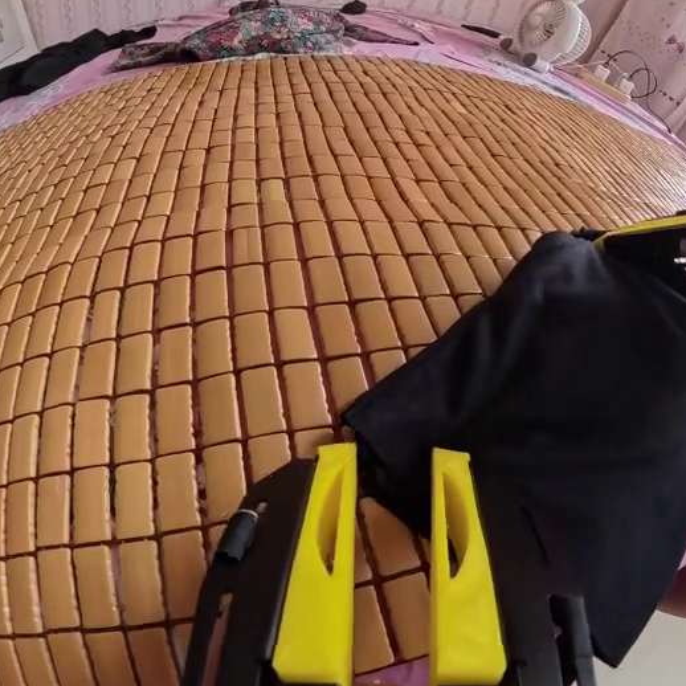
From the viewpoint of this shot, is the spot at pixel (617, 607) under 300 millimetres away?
Yes
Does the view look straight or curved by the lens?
Curved by a wide-angle lens
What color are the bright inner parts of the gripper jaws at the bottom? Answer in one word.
Yellow
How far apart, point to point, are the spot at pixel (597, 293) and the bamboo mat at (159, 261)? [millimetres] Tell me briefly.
Roughly 303 millimetres in a straight line.
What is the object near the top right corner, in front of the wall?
It is a small white fan.
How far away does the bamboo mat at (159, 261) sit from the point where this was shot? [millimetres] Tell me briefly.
249 millimetres.
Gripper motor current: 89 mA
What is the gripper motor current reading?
89 mA
